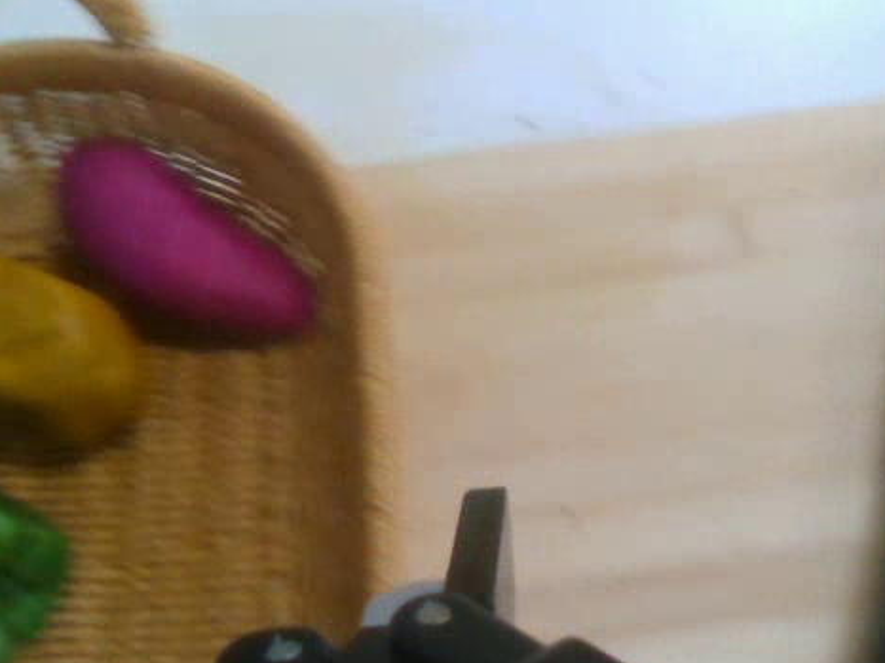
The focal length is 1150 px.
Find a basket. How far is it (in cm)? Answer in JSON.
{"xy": [238, 513], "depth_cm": 41.5}
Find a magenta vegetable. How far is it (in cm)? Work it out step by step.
Location: (171, 247)
Edge pixels: (65, 164), (286, 333)
Size in pixels = √((286 - 65)² + (333 - 164)²) = 278 px
Real size ≈ 10.3 cm
Distance from the camera = focal length · real size / size in pixels = 1150 · 10.3 / 278 = 42.6 cm
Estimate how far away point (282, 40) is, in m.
0.518
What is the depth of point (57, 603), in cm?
39.7
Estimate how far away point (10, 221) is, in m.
0.456
